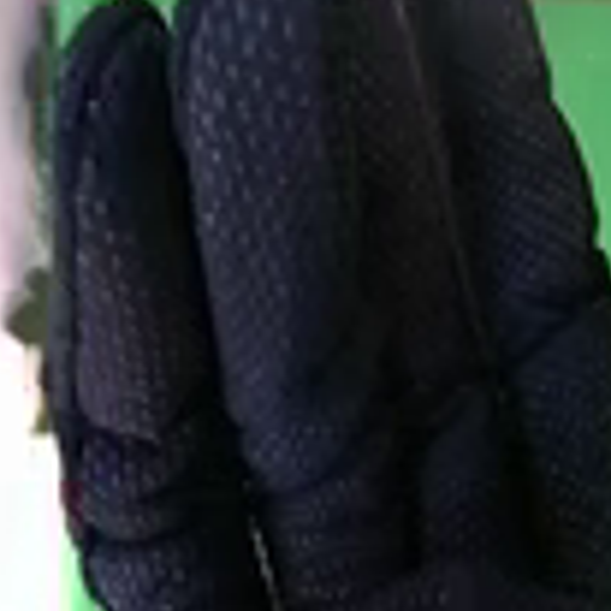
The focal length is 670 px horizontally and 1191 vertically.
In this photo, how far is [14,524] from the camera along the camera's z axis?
3307 millimetres

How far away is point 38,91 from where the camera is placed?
10.222 ft

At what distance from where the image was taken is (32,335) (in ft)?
10.512

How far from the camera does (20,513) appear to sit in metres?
3.323
